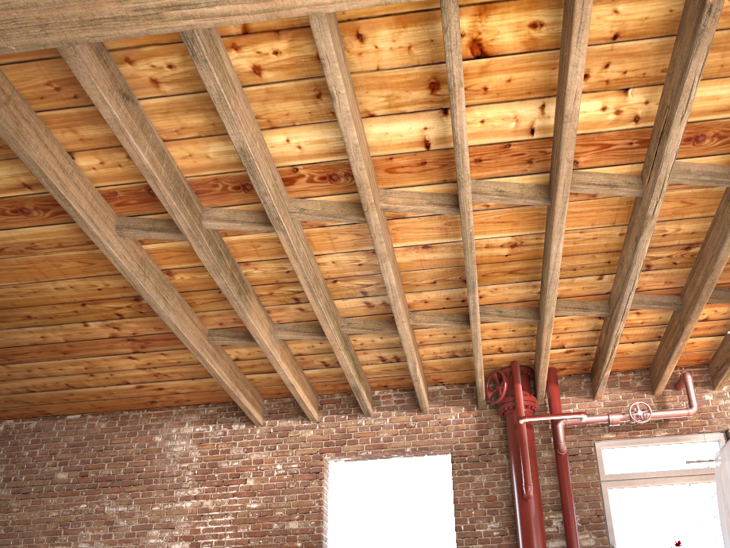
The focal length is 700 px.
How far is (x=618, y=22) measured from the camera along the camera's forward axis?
11.5 feet

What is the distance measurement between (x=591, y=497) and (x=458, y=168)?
13.0 ft

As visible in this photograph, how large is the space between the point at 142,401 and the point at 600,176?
5312mm

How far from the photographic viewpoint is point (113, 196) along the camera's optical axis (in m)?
4.68

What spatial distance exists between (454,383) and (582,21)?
4555 millimetres

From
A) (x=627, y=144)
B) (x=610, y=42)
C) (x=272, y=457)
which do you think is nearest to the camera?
(x=610, y=42)

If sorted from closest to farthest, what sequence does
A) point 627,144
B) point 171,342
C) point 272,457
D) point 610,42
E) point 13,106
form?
point 610,42 < point 13,106 < point 627,144 < point 171,342 < point 272,457

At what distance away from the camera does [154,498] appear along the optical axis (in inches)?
282

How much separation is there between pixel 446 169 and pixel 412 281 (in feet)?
4.29

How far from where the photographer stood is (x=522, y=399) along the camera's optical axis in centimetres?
653

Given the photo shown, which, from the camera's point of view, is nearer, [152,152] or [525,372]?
[152,152]

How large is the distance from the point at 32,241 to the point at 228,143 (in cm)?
181

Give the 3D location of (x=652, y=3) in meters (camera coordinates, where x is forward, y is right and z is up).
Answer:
(3.42, 1.38, 1.30)

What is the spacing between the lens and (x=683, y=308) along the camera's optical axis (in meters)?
5.62

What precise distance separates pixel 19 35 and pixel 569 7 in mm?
2361

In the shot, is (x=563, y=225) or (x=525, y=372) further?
(x=525, y=372)

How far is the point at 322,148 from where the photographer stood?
4.28 meters

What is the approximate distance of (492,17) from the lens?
351 cm

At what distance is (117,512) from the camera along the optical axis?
718 cm

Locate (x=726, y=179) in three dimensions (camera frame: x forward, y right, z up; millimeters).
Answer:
(4300, 2253, 595)

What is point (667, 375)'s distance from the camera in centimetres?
636

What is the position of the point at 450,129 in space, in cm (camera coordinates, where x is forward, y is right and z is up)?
(414, 50, 84)

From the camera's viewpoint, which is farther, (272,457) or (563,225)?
(272,457)
